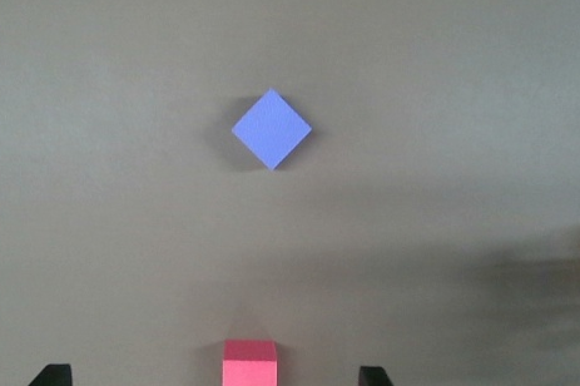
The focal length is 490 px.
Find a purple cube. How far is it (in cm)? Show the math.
Position in the image: (269, 129)
Opposite edges: (249, 152), (294, 107)
Apparent span = √((294 − 249)² + (152 − 107)²) = 64 px
True span ≈ 6.4 cm
Depth = focal length × true span ÷ apparent span = 490 × 6.4 ÷ 64 = 49.0 cm
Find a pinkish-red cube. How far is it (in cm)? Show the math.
Position in the image: (251, 376)
Opposite edges: (222, 376), (277, 376)
Apparent span = 277 − 222 = 55 px
True span ≈ 6.1 cm
Depth = focal length × true span ÷ apparent span = 490 × 6.1 ÷ 55 = 54.3 cm
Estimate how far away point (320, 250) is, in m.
0.579
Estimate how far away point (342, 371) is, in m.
0.598
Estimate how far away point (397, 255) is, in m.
0.580
